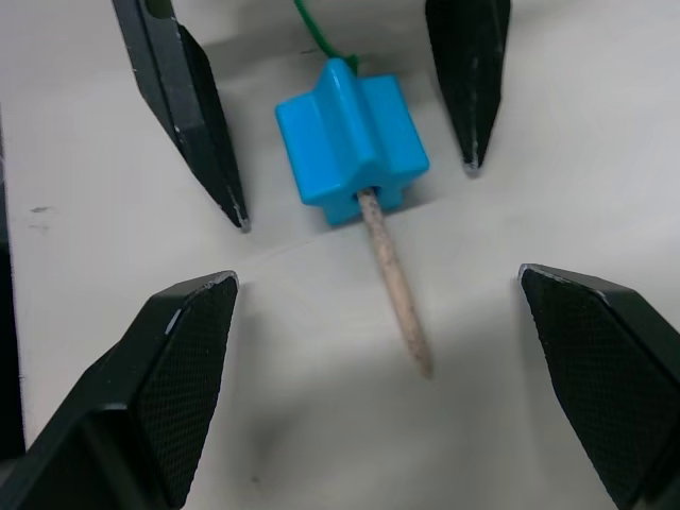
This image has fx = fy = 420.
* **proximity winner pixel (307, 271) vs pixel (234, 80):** Pixel (307, 271)
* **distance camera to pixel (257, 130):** 13 cm
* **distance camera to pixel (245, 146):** 12 cm
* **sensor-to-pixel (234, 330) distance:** 11 cm
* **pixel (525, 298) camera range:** 11 cm
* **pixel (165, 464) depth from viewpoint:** 6 cm
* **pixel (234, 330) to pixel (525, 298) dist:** 8 cm
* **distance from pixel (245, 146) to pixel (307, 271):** 4 cm
